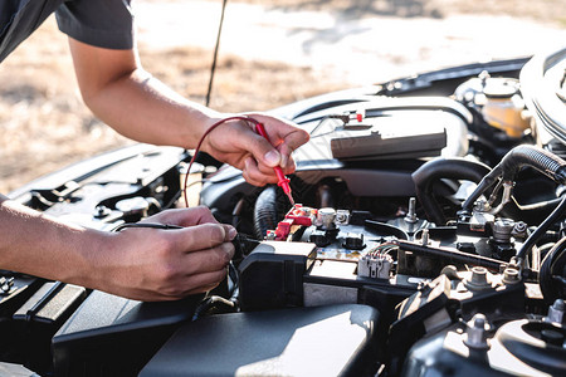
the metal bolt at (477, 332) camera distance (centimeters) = 76.1
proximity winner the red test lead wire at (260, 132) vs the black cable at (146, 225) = black cable
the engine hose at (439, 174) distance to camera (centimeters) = 102.0
